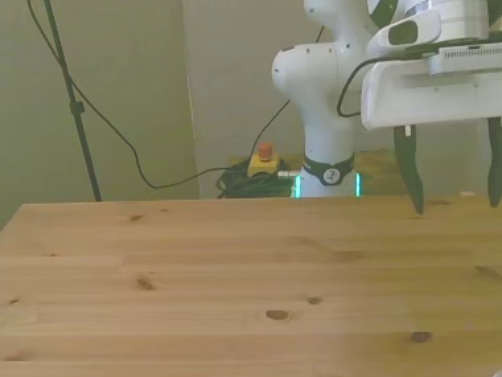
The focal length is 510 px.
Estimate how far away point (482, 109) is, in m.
0.570
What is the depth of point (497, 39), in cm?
57.6
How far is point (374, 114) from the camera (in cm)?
57.0
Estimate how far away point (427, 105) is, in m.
0.570
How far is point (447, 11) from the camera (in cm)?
53.8
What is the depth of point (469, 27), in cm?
53.9
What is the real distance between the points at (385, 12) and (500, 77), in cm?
16.1
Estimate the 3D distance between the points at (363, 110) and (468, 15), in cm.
14.0
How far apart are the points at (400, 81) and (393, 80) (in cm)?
0.9
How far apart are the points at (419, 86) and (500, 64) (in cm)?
9.2
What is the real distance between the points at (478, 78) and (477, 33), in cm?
4.9
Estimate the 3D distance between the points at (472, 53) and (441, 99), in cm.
5.6
